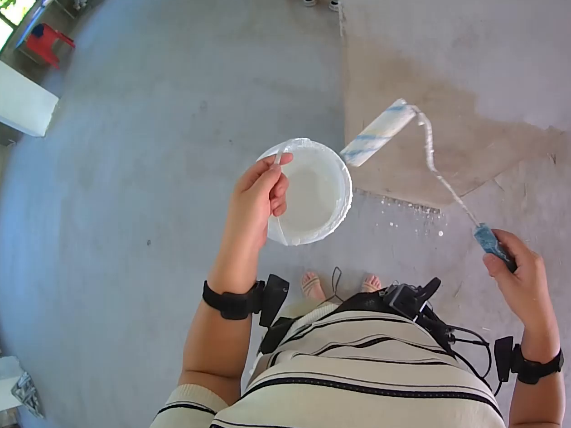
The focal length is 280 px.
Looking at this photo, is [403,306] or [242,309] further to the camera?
[403,306]

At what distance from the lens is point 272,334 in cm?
44.7

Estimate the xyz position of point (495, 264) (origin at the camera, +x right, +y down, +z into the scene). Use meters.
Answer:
(0.247, 0.060, 0.260)

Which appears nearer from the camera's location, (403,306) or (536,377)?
(536,377)

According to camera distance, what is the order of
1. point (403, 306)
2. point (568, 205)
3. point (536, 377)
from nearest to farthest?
point (536, 377) → point (403, 306) → point (568, 205)

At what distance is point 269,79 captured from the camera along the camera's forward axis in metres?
1.785

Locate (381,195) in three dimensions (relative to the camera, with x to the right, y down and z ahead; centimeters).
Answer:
(46.9, -9.4, 132.0)

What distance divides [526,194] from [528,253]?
1455mm

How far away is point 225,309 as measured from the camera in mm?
325

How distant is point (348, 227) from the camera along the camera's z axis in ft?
4.505

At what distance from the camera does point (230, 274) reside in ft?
1.045

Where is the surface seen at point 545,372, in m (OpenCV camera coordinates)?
(0.319, 0.205, 0.190)

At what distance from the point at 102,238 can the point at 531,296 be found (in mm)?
1785

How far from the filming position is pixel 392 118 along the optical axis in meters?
0.297

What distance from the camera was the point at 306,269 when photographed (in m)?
1.389

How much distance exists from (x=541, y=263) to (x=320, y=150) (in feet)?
1.261

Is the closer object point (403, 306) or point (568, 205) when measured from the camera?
point (403, 306)

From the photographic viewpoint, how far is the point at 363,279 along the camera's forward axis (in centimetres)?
130.7

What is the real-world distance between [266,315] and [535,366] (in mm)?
371

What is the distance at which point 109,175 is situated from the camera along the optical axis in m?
1.417

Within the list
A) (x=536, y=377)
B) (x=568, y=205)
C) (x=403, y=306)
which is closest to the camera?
(x=536, y=377)

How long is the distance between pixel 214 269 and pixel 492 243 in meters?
0.338

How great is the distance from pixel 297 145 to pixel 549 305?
0.460 meters
